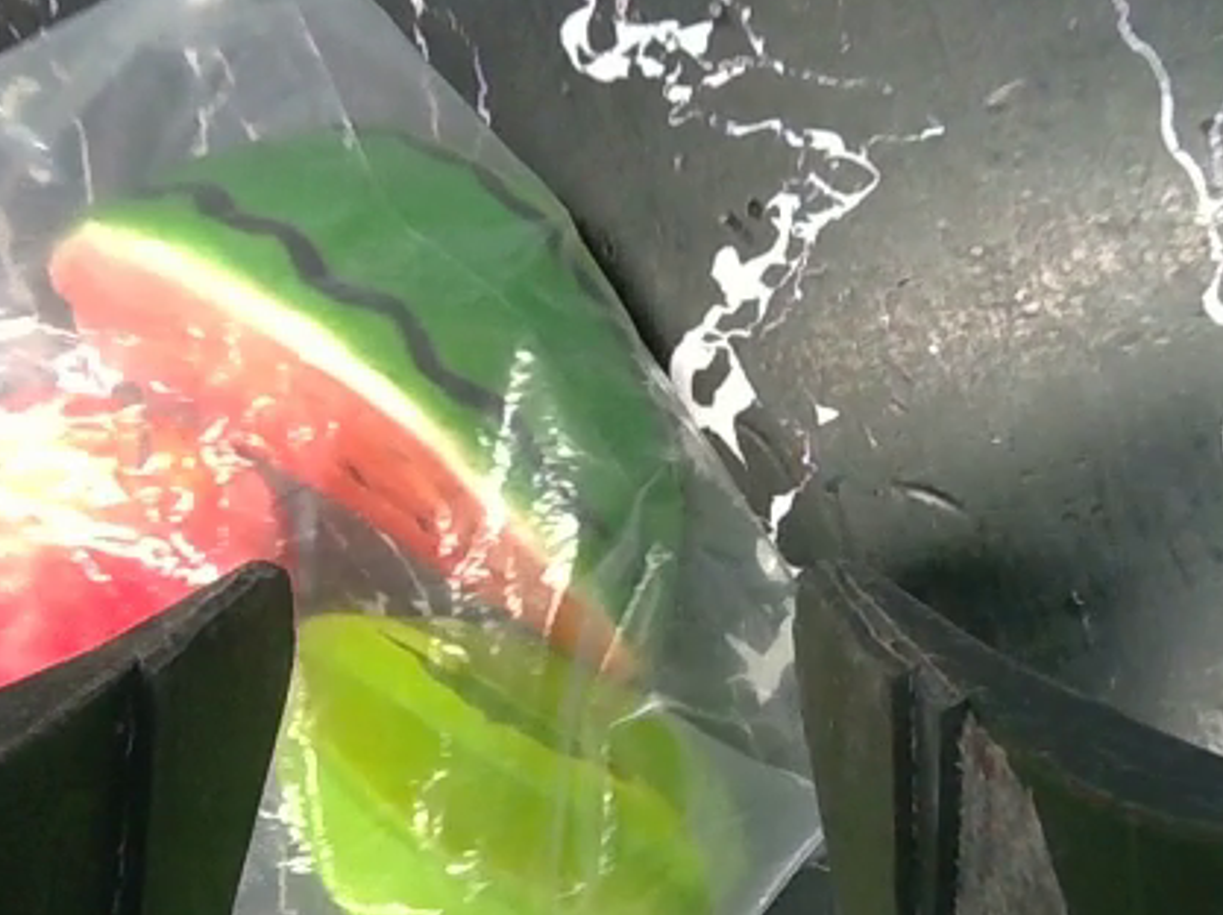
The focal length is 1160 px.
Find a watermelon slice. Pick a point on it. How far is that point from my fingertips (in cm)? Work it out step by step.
Where the fingertips would meet: at (543, 581), depth ~ 14.9 cm
Watermelon slice: at (406, 335), depth ~ 17.9 cm
Ahead = object depth - fingertip depth = 17.9 - 14.9 = 3.0 cm
Right of the fingertips ~ -2.3 cm
Down from the fingertips ~ -3.5 cm
Straight-line distance = sqrt(ahead**2 + right**2 + down**2) = sqrt(3.0**2 + (-2.3)**2 + (-3.5)**2) = 5.2 cm
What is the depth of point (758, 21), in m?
0.211
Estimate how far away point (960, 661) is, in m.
0.106
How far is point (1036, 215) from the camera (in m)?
0.193
